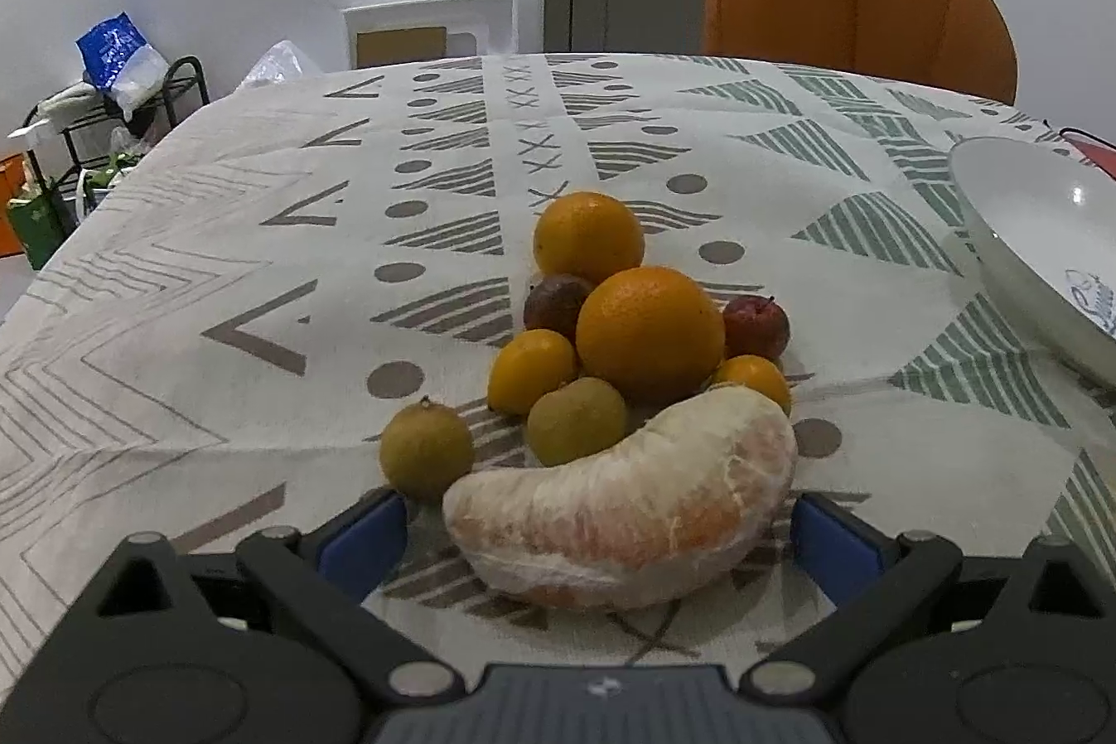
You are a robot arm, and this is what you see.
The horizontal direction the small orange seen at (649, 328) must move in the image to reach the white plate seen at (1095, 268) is right.
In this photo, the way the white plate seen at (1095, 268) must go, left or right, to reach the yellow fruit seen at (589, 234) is left.
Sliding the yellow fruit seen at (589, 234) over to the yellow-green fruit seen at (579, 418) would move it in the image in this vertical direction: down.
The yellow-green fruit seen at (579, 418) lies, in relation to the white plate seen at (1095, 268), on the left side of it in the image.
